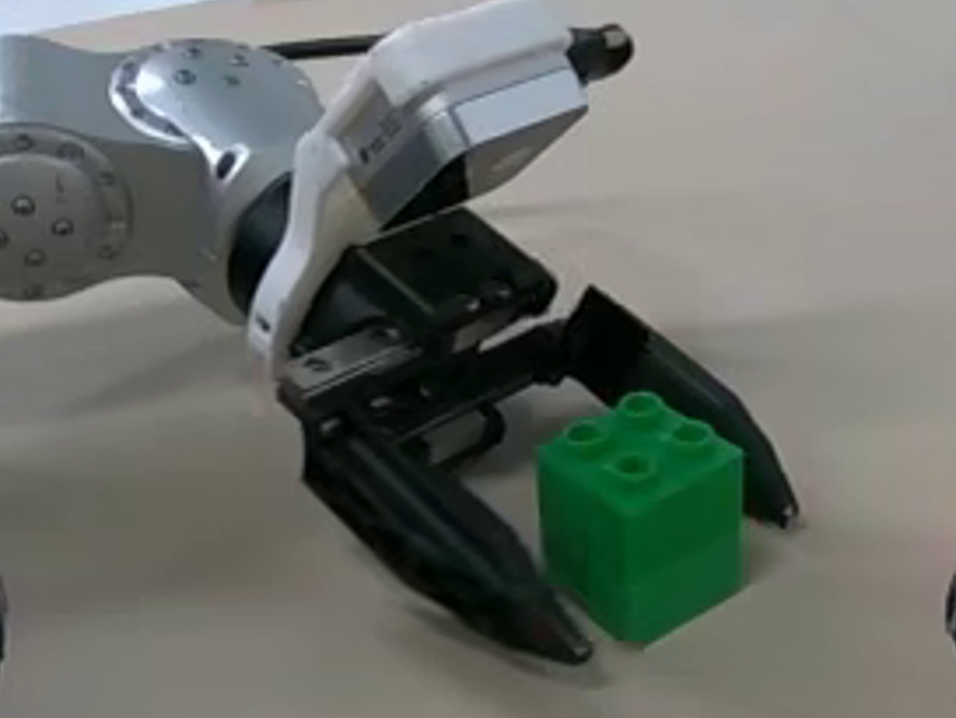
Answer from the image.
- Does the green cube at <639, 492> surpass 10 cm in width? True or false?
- false
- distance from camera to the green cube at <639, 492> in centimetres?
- roughly 27.2 cm
